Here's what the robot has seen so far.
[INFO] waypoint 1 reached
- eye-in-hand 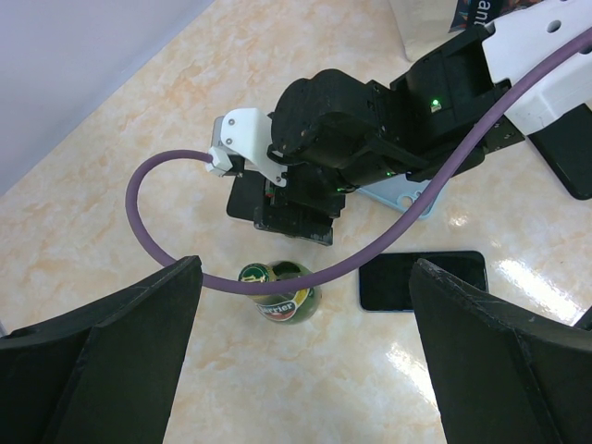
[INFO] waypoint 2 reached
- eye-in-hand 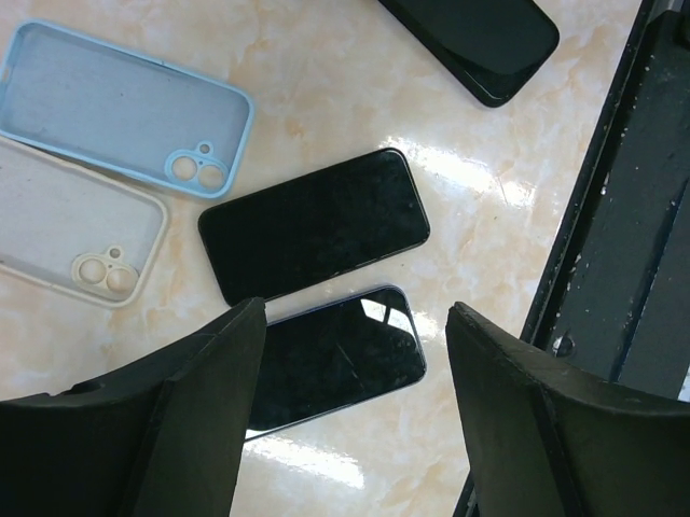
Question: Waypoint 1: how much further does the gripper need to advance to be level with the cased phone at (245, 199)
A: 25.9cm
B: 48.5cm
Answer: A: 25.9cm

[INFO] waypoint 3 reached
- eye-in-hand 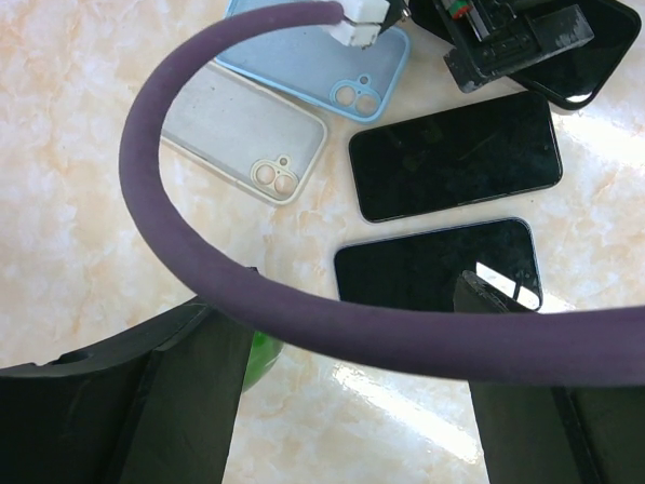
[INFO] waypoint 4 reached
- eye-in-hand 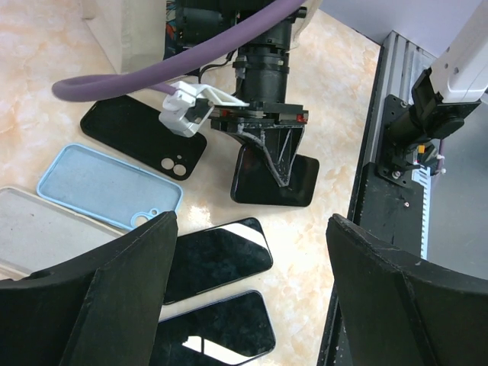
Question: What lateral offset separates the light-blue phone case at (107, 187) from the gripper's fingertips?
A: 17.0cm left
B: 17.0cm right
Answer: A: 17.0cm left

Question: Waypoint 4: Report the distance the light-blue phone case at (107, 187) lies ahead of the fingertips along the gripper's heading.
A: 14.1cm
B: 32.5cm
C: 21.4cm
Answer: A: 14.1cm

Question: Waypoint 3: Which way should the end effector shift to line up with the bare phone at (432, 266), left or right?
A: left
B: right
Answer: B: right

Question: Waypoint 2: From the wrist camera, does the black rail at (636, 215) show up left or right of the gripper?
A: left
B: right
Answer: B: right

